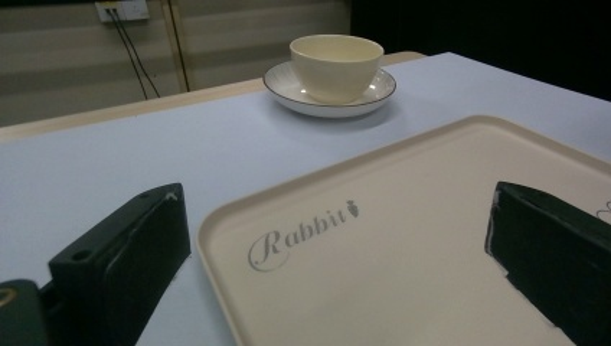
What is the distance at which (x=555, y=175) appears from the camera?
31.3cm

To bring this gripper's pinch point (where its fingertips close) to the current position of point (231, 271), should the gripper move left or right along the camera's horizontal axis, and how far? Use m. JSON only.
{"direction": "left", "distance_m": 0.061}

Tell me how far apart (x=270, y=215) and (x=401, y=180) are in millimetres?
130

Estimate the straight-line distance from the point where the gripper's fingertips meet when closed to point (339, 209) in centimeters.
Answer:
15.4

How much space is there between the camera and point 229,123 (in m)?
0.388

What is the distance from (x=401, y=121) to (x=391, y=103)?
5.5 cm

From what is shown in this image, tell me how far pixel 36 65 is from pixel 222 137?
125.6 centimetres

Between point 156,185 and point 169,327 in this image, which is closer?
point 169,327

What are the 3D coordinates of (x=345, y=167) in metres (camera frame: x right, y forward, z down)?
(0.038, 0.301, -0.005)

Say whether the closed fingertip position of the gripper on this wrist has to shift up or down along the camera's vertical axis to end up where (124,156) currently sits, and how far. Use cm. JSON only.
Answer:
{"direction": "up", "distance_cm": 2.5}

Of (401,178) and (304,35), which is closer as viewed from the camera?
(401,178)

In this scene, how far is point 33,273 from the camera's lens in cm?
21.6

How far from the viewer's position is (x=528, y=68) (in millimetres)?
829

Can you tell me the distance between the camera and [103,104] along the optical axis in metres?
1.331

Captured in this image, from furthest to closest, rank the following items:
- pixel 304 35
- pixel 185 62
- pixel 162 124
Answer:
pixel 304 35
pixel 185 62
pixel 162 124

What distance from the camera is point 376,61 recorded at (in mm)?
376

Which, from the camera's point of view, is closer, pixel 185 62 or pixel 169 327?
pixel 169 327

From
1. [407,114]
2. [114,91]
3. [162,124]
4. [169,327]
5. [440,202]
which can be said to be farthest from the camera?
[114,91]

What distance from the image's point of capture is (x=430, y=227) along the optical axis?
0.825ft

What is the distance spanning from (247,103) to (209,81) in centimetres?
123.2

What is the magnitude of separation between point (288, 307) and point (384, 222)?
0.341 feet

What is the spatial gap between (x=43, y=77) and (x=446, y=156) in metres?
1.472

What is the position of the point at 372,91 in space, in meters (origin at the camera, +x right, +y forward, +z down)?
(0.094, 0.439, -0.115)

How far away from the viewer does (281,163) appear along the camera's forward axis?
323 mm

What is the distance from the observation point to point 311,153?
13.32 inches

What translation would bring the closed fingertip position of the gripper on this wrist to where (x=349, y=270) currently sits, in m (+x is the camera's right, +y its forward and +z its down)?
(0.021, 0.104, 0.060)

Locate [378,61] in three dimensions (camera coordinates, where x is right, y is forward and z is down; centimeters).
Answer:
(8.8, 37.9, -13.6)
